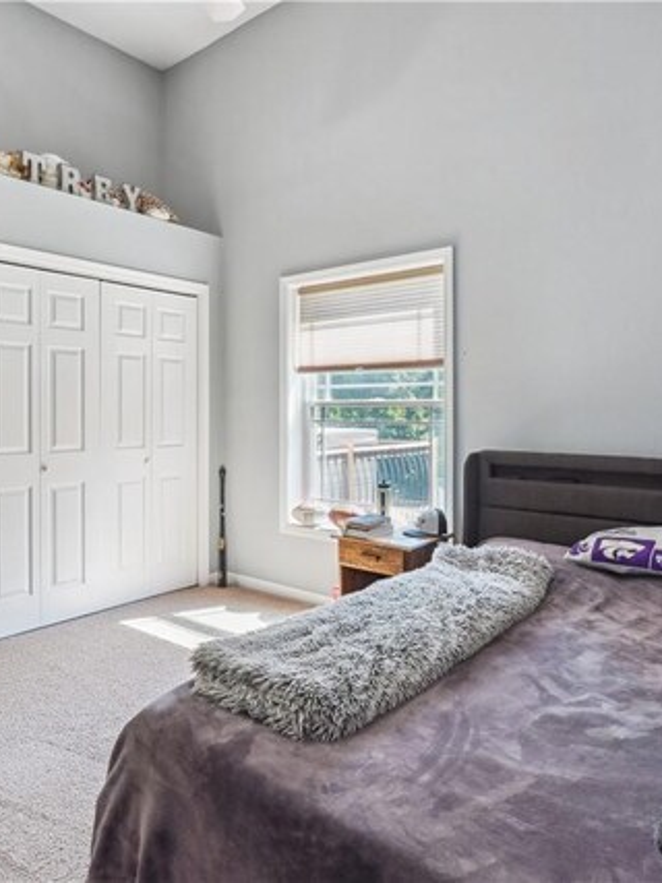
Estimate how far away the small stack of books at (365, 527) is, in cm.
328.7
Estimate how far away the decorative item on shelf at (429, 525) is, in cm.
324.9
